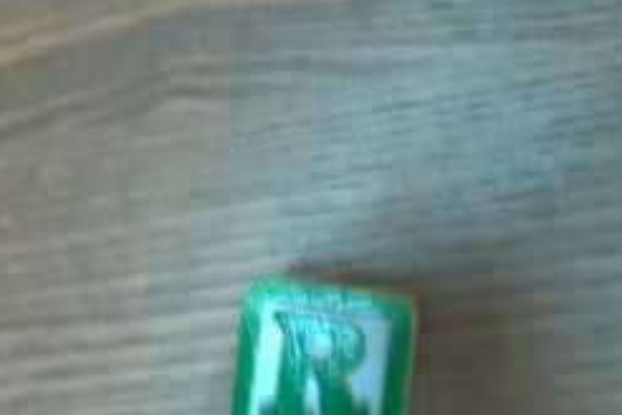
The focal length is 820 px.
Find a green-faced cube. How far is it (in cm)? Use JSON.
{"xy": [324, 335], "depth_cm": 14.0}
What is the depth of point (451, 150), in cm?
17.3
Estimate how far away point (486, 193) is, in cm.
17.0
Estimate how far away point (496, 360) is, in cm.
16.6
